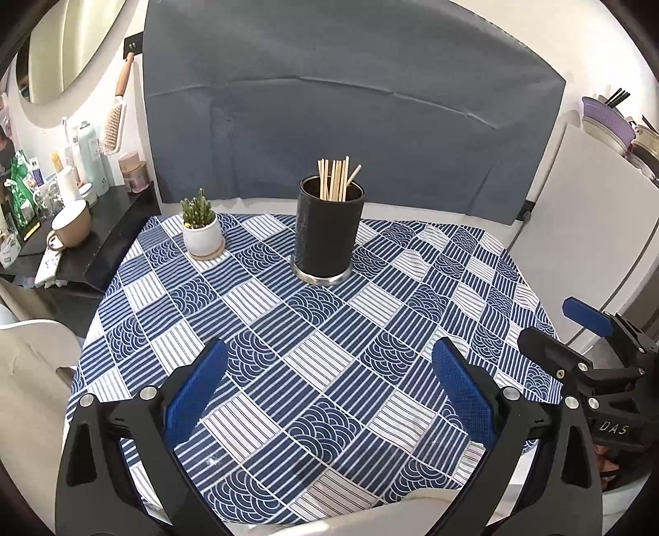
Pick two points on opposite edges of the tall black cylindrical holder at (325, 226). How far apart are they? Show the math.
True size ~ 9.7 cm
Edge pixels: (296, 226), (355, 237)
Size in the image = sqrt((355 - 296)**2 + (237 - 226)**2) = 60 px
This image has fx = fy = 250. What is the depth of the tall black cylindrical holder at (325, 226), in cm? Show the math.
Distance = focal length * true size / size in the image = 250 * 9.7 / 60 = 40.4 cm
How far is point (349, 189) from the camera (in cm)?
41.3
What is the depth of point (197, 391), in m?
0.077
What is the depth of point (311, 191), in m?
0.407
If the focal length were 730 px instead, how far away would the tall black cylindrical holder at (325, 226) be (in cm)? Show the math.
Distance = focal length * true size / size in the image = 730 * 9.7 / 60 = 118.0 cm
